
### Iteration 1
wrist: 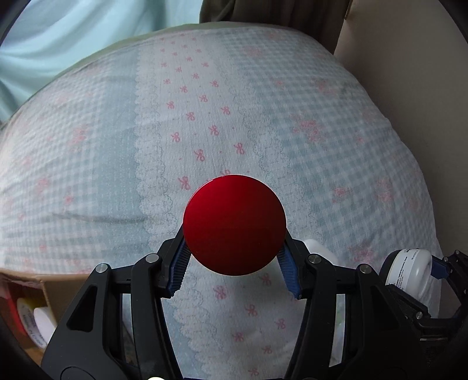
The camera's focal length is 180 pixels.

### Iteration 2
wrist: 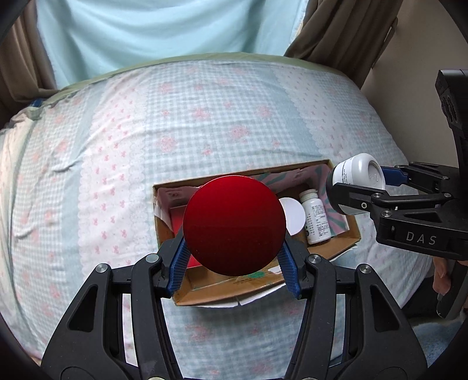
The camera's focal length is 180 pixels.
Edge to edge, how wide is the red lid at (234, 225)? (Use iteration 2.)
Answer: 0.052 metres
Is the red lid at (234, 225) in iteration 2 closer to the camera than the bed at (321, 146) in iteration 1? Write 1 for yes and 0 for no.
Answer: 1
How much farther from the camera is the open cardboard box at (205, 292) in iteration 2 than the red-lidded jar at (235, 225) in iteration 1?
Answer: 0.137 metres
